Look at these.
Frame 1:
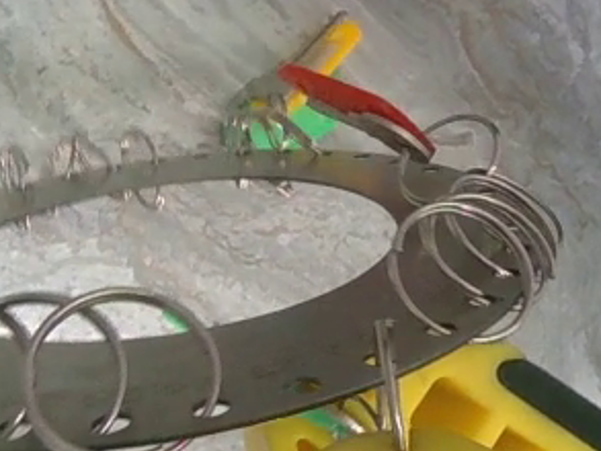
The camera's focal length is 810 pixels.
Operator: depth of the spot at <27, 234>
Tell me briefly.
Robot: Close to 24.5 cm.
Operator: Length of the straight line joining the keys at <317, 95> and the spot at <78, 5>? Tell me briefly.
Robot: About 7.7 cm apart.
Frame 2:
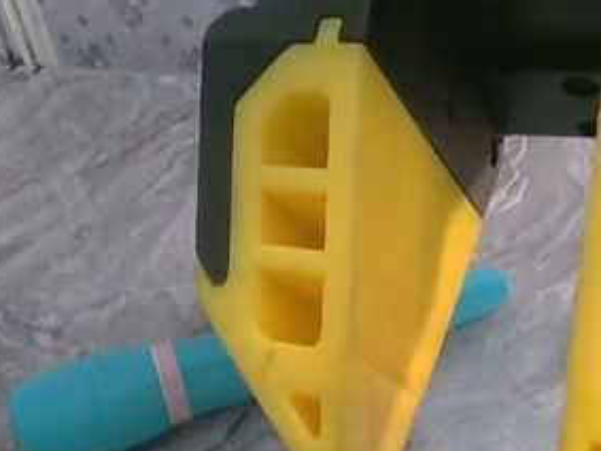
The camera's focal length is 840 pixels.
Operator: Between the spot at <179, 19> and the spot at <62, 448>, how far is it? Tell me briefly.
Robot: Close to 55.3 cm.
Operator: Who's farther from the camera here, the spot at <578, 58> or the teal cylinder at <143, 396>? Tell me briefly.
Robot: It would be the teal cylinder at <143, 396>.
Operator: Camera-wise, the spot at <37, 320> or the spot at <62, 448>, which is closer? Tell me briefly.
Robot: The spot at <62, 448>, I think.
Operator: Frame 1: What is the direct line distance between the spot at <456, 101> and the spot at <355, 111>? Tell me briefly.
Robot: Somewhere around 5.9 cm.
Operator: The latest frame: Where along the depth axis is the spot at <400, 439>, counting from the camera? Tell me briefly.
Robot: Looks like 12.6 cm.
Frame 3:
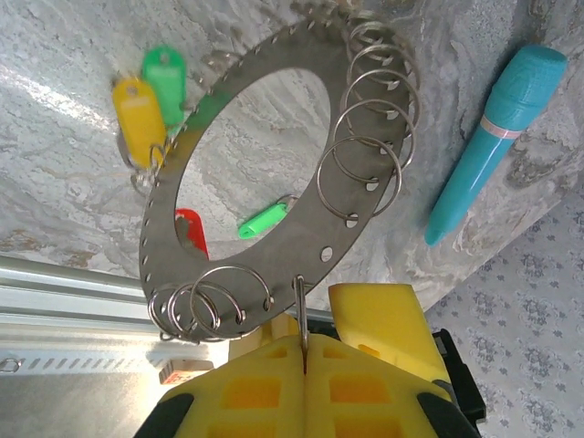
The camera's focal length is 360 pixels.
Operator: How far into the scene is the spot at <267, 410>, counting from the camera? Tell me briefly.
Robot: Roughly 5.9 cm from the viewpoint.
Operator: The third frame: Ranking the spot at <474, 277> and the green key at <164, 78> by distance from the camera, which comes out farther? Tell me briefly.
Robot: the spot at <474, 277>
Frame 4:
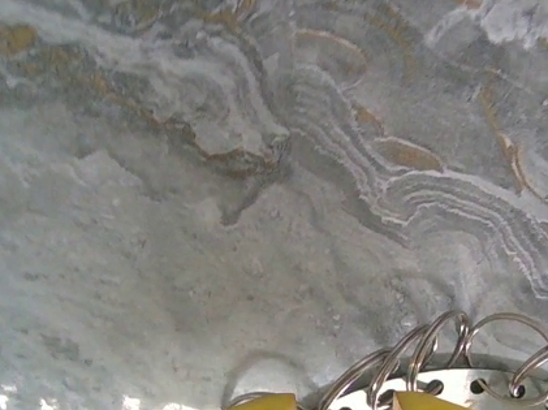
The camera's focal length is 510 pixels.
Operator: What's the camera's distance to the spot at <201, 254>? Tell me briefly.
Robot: Maybe 11.1 cm.
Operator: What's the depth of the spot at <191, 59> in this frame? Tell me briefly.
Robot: 10.6 cm.
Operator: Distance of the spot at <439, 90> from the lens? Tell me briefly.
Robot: The camera is 11.2 cm from the spot at <439, 90>.
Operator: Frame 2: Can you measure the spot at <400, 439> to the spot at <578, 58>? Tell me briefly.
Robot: 6.8 cm
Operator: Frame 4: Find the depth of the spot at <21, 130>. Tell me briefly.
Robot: Approximately 10.4 cm.
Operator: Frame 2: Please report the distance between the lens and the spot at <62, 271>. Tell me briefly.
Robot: 51.4 cm.
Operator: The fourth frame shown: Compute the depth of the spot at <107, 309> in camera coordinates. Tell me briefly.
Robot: Approximately 11.0 cm.
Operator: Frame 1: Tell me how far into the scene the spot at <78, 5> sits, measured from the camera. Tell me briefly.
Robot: About 22.9 cm from the camera.
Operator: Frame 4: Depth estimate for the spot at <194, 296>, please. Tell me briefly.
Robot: The depth is 11.2 cm.
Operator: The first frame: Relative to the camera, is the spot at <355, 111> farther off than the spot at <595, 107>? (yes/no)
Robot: no
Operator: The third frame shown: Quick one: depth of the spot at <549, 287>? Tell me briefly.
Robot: Roughly 64.3 cm.
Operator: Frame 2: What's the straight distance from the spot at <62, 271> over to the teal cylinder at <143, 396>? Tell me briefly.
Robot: About 17.6 cm, straight-line.
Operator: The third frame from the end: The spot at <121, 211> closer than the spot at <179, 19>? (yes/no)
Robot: yes
